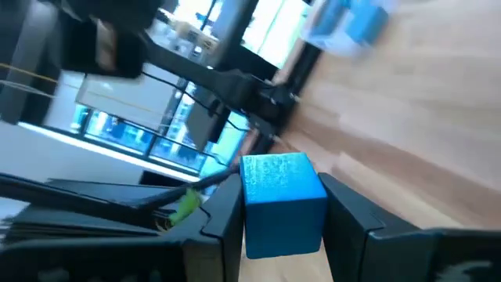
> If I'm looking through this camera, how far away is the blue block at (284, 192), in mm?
89 millimetres
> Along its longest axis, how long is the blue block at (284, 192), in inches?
1.5 inches
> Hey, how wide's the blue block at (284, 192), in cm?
2.7 centimetres
